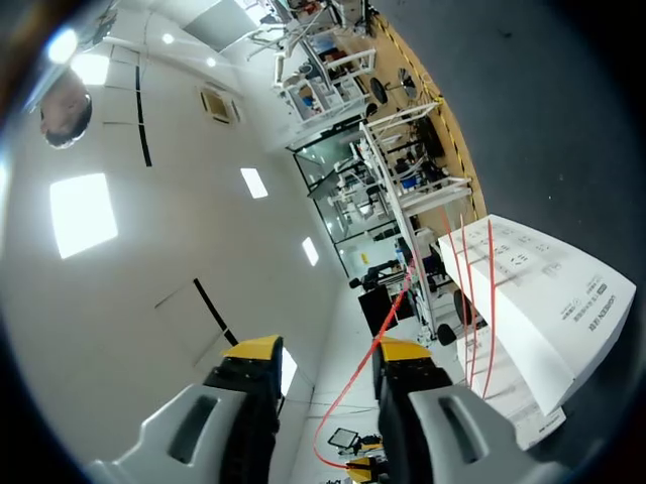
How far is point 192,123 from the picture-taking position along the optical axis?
221.0 centimetres

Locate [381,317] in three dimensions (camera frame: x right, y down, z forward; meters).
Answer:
(0.647, 0.864, 2.460)

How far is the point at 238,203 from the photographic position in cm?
291.1

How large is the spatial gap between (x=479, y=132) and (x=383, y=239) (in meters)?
5.224

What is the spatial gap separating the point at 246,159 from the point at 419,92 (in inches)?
123.37

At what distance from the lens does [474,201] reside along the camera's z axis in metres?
1.573

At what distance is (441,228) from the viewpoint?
10.001ft

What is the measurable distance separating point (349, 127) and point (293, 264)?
4.064 m

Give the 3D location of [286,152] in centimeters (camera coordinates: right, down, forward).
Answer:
(-114.7, -256.1, 531.9)

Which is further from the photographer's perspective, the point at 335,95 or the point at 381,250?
the point at 381,250

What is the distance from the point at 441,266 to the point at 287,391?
2.751 meters

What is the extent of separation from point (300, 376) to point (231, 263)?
1893 millimetres

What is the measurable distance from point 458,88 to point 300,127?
4693mm

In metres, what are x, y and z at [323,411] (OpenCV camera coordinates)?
(-0.067, 2.302, 2.308)

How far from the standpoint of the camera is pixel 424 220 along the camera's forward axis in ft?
13.099

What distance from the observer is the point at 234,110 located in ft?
11.355

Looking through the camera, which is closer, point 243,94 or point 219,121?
point 219,121

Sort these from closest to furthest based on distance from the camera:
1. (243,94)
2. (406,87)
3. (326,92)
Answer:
1. (406,87)
2. (326,92)
3. (243,94)

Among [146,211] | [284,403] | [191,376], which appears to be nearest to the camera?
[191,376]

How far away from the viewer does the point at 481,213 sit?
59.95 inches

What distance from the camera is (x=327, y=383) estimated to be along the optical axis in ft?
9.370

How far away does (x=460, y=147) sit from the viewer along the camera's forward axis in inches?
55.47

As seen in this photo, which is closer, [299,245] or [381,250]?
[299,245]
